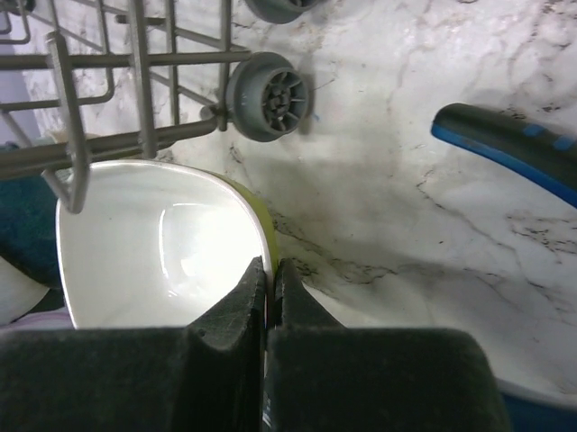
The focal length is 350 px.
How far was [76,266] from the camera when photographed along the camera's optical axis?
6.22 inches

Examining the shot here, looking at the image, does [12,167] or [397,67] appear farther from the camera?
[397,67]

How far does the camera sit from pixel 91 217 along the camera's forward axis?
0.15 metres

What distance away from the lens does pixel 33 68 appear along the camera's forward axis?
0.09m

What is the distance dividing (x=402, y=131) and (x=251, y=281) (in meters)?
0.08

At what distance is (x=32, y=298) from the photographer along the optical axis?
26.0 centimetres

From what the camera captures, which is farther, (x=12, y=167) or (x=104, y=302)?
(x=104, y=302)

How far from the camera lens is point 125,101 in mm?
311

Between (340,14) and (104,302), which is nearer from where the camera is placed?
(340,14)

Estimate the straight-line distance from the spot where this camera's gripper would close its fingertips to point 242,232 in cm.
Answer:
2.6

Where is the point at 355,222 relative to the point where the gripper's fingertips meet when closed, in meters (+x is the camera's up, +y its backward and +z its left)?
(0.018, -0.009, -0.035)

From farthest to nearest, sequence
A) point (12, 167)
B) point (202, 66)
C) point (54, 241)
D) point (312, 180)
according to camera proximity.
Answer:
point (54, 241), point (202, 66), point (312, 180), point (12, 167)

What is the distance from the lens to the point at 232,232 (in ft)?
0.55

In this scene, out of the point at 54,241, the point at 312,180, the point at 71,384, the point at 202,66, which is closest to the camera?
the point at 71,384

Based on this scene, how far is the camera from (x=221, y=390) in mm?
53

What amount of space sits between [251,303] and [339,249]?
0.09 metres

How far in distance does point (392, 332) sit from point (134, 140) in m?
0.10

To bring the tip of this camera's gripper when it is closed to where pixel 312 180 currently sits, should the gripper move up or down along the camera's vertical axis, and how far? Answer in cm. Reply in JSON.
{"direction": "up", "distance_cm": 3.8}

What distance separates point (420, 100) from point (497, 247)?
0.183ft

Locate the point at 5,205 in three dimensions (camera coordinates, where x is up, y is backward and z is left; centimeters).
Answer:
(0.9, -23.2, 19.0)

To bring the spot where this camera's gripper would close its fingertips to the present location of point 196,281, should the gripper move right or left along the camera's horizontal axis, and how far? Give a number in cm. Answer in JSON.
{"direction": "left", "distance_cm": 4.3}

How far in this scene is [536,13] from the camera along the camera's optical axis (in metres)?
0.09

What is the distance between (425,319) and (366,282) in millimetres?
30

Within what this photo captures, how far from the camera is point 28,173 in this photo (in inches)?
3.78

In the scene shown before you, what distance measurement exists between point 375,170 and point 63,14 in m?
0.40

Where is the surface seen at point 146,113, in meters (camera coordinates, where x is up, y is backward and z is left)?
(0.031, -0.105, 0.043)

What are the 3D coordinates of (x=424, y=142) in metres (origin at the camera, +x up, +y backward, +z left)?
(0.027, -0.125, -0.047)
